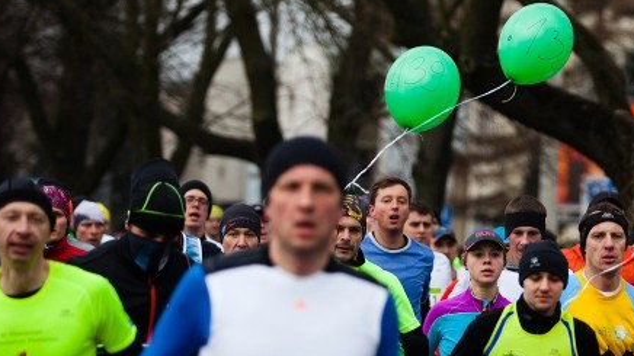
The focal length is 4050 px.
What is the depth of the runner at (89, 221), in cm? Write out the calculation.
Endpoints: (91, 200), (91, 247)
Actual span ≈ 32.5 cm
Span in the image = 247 - 200 = 47 px
Distance from the camera = focal length * actual span / span in the image = 4050 * 32.5 / 47 = 2800.5 cm
